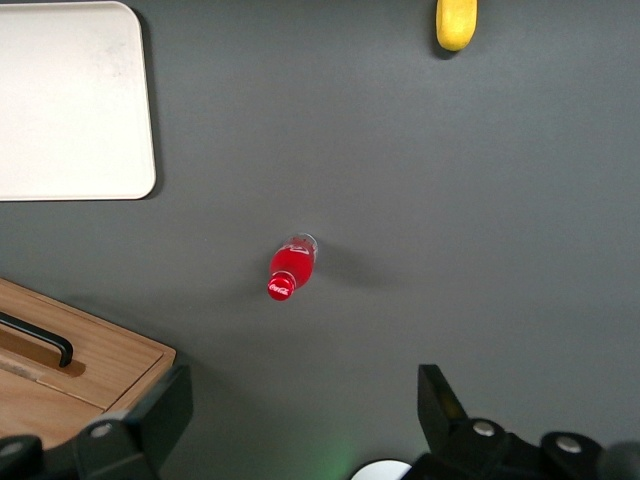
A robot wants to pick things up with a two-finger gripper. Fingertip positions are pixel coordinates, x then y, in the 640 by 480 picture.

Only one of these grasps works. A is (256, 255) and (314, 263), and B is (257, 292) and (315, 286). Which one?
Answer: B

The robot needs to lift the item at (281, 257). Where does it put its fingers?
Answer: [[255, 278], [313, 282]]

